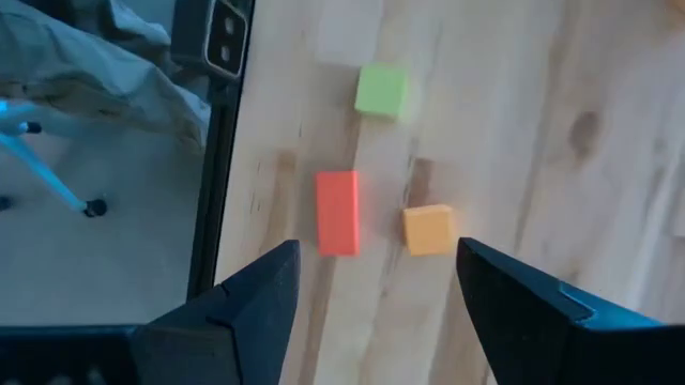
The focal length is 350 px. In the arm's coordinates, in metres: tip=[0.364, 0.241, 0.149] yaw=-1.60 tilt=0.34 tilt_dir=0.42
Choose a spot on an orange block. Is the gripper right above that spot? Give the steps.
Orange block: at (429, 229)
Going straight down, the gripper lands at: (393, 207)
Error right in the picture ~ 0.024 m
Error up in the picture ~ -0.011 m
Picture right, in the arm's axes = (cos(yaw), sin(yaw)) = (cos(-1.60), sin(-1.60)) = (-0.029, -1.000)
Picture up, in the arm's axes = (-sin(yaw), cos(yaw)) = (1.000, -0.029)
Move = error right * picture right + error up * picture up = 0.024 * (-0.029, -1.000) + (-0.011) * (1.000, -0.029) = (-0.012, -0.024) m
Target = tip + move = (0.364, 0.241) + (-0.012, -0.024) = (0.352, 0.217) m
Distance to move = sqrt((-0.012)**2 + (-0.024)**2) = 0.027 m
Lined up (within 0.02 m)? 0.027 >= 0.02, so no
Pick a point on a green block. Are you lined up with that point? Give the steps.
Green block: at (381, 88)
Going straight down, the gripper lands at: (393, 207)
Error right in the picture ~ -0.007 m
Error up in the picture ~ 0.081 m
Picture right, in the arm's axes = (cos(yaw), sin(yaw)) = (cos(-1.60), sin(-1.60)) = (-0.029, -1.000)
Picture up, in the arm's axes = (-sin(yaw), cos(yaw)) = (1.000, -0.029)
Move = error right * picture right + error up * picture up = -0.007 * (-0.029, -1.000) + 0.081 * (1.000, -0.029) = (0.081, 0.005) m
Target = tip + move = (0.364, 0.241) + (0.081, 0.005) = (0.445, 0.246) m
Distance to move = sqrt(0.081**2 + 0.005**2) = 0.081 m
Lined up (within 0.02 m)? 0.081 >= 0.02, so no
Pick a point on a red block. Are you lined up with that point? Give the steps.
Red block: at (337, 212)
Going straight down, the gripper lands at: (393, 207)
Error right in the picture ~ -0.039 m
Error up in the picture ~ -0.002 m
Picture right, in the arm's axes = (cos(yaw), sin(yaw)) = (cos(-1.60), sin(-1.60)) = (-0.029, -1.000)
Picture up, in the arm's axes = (-sin(yaw), cos(yaw)) = (1.000, -0.029)
Move = error right * picture right + error up * picture up = -0.039 * (-0.029, -1.000) + (-0.002) * (1.000, -0.029) = (-0.001, 0.039) m
Target = tip + move = (0.364, 0.241) + (-0.001, 0.039) = (0.363, 0.280) m
Distance to move = sqrt((-0.001)**2 + 0.039**2) = 0.039 m
Lined up (within 0.02 m)? 0.039 >= 0.02, so no
